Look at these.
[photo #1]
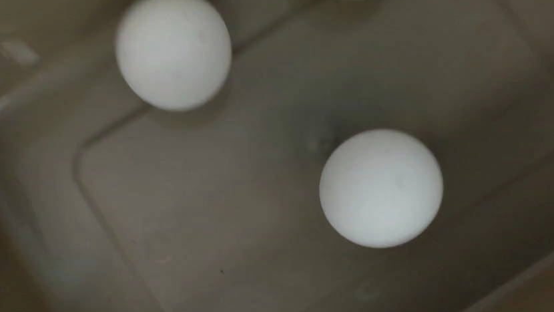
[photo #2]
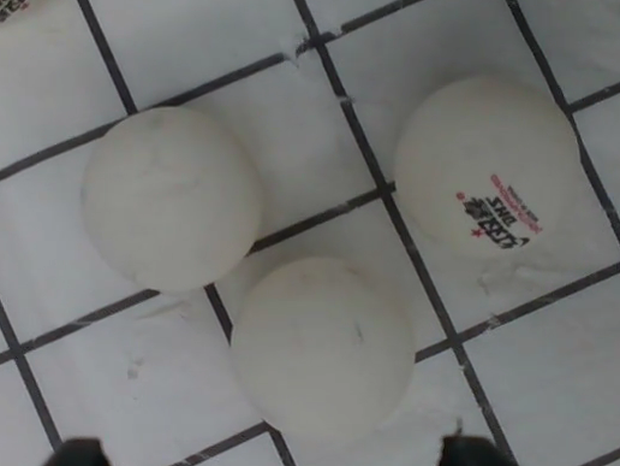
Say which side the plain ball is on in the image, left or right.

left

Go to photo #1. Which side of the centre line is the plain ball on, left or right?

right

